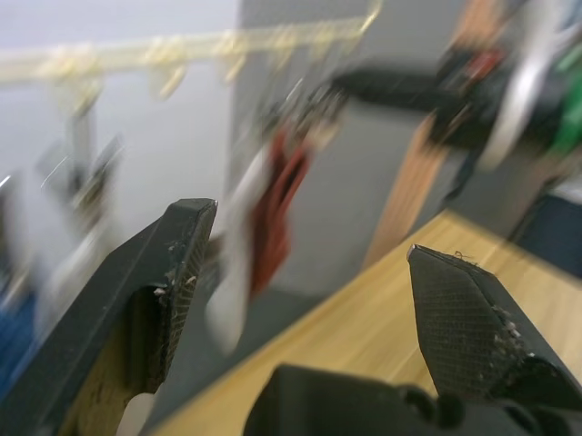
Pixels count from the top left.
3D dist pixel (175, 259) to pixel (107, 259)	1.5 cm.
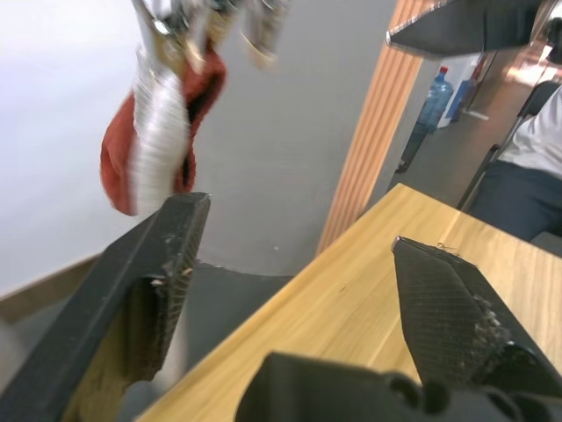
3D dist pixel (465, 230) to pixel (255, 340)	27.9 cm.
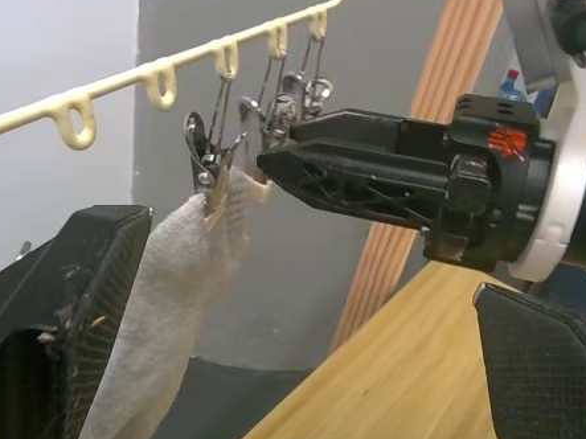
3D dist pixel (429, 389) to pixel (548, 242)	26.5 cm.
